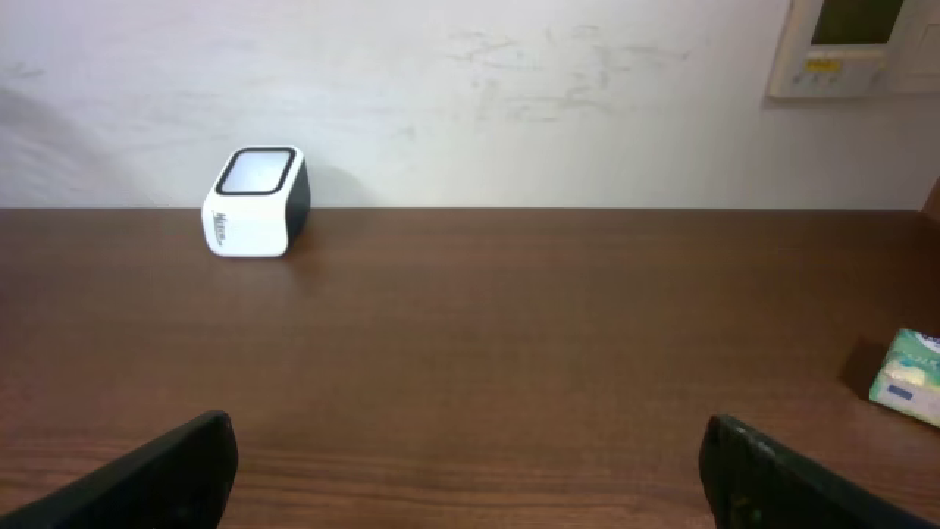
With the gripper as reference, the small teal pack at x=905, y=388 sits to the right.
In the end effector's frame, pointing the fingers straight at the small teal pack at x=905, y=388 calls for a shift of 288 millimetres right and 133 millimetres down.
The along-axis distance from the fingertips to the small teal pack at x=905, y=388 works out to 179 millimetres.
